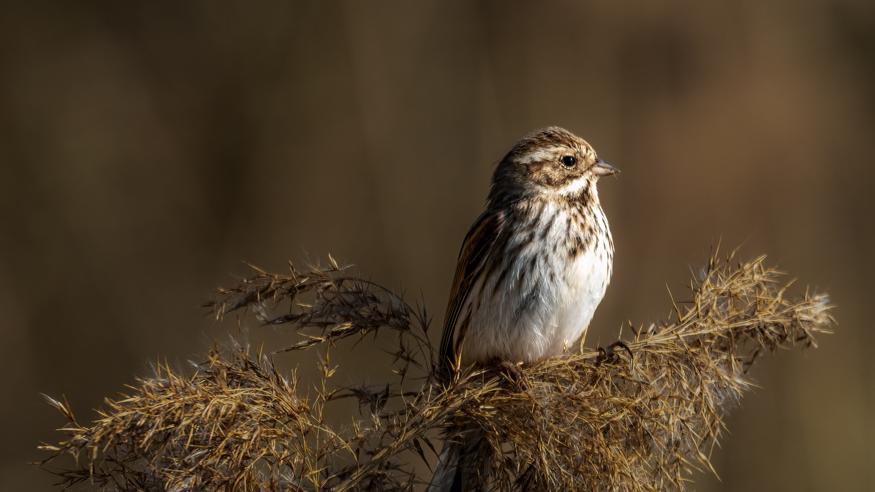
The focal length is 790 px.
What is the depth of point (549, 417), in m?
0.206
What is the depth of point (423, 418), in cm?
19.8
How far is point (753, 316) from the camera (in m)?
0.223
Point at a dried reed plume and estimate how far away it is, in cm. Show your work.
Location: (525, 434)
Endpoints: (47, 447), (825, 330)
Size in pixels = √((825 − 47)² + (447 − 330)²) = 787 px
True size ≈ 20.5 cm
Depth = focal length × true size ÷ size in pixels = 790 × 20.5 ÷ 787 = 20.6 cm
